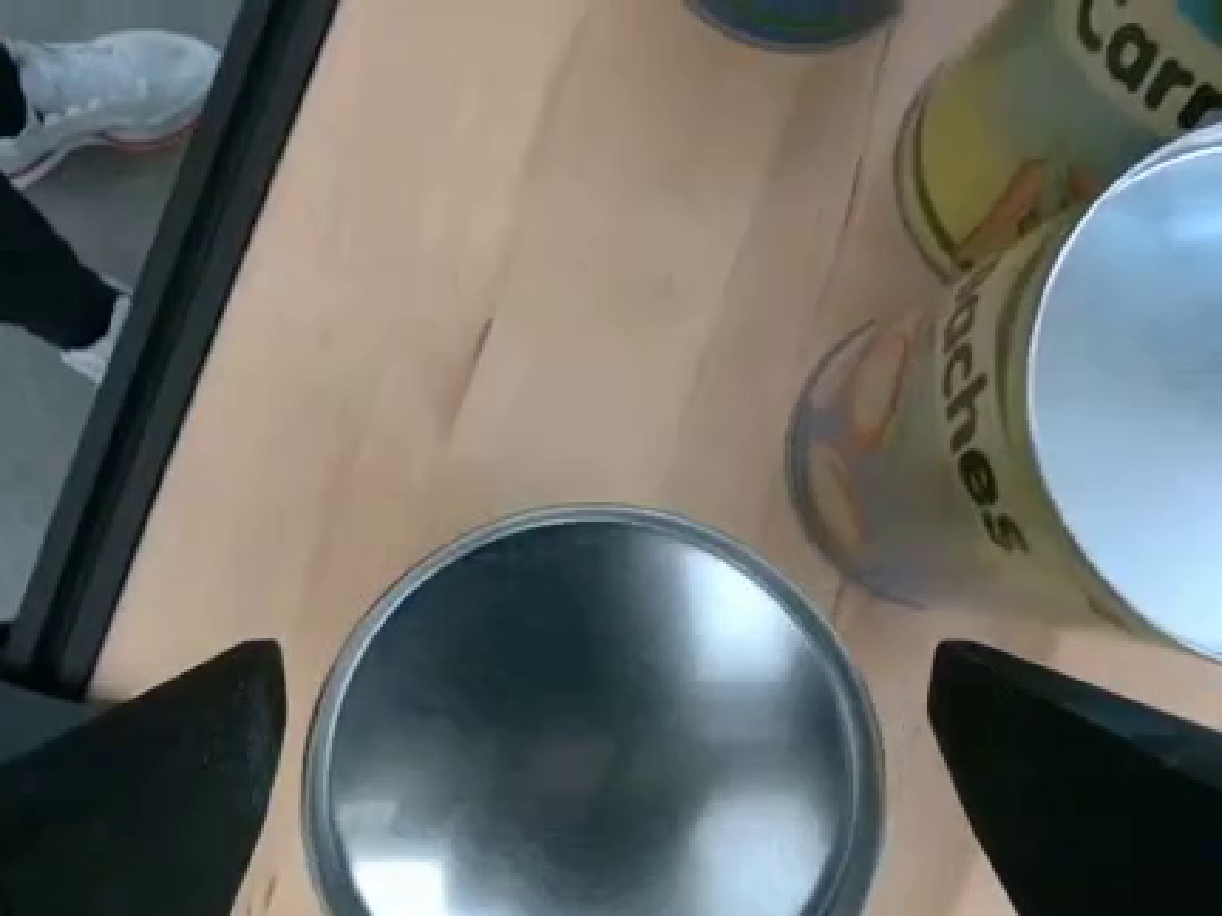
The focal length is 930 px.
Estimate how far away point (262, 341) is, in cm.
20.5
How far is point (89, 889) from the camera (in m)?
0.067
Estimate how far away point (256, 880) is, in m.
0.202
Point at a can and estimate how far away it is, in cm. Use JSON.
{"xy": [593, 764], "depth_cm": 11.1}
